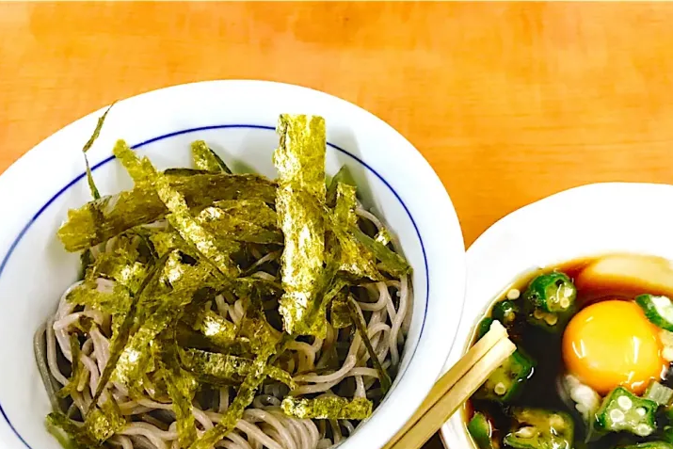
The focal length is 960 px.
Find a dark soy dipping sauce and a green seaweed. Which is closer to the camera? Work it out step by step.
Dark soy dipping sauce: pixel (603, 445), depth: about 34.8 cm
Green seaweed: pixel (302, 220), depth: about 28.2 cm
Depths: 28.2 < 34.8
Closer: green seaweed
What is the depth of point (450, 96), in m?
0.424
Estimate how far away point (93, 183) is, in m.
0.293
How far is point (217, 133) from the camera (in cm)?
30.2
